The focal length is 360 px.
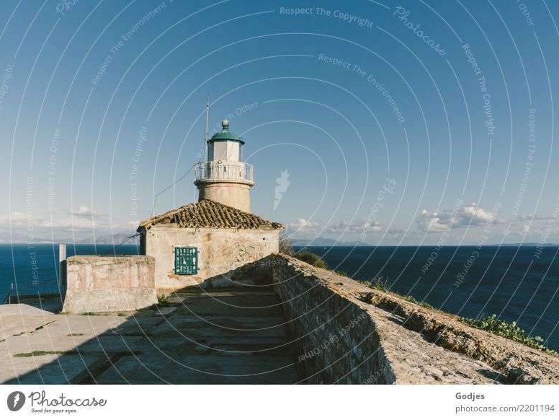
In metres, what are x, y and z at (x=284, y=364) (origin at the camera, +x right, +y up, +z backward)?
(0.09, -3.14, -7.35)

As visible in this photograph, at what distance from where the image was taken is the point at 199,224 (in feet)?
56.6

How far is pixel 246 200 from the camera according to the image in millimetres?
23352

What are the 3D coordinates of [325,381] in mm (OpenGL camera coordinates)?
(675, -2492, -5270)

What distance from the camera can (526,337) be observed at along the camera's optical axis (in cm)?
729

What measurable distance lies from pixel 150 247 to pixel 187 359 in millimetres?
9816

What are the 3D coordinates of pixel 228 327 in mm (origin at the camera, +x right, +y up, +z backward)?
(-1434, -3322, -10216)

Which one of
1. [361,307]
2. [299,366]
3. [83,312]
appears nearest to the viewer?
[361,307]

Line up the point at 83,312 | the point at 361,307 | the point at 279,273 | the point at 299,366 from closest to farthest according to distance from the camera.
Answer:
the point at 361,307 < the point at 299,366 < the point at 83,312 < the point at 279,273

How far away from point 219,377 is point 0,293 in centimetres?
6829

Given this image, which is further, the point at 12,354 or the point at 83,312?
the point at 83,312

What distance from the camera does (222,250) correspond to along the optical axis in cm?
1732

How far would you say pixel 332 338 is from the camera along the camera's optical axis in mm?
5169

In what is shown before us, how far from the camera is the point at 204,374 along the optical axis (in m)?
6.80

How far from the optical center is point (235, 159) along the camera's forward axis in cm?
2362

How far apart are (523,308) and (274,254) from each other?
39458 millimetres

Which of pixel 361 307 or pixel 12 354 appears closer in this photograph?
pixel 361 307

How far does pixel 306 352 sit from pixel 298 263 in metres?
4.83

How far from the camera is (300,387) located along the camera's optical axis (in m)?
3.90

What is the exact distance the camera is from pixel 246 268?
1749 cm

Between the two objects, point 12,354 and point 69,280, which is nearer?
point 12,354

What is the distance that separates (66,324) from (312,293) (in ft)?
25.8

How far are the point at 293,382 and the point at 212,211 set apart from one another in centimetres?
1355
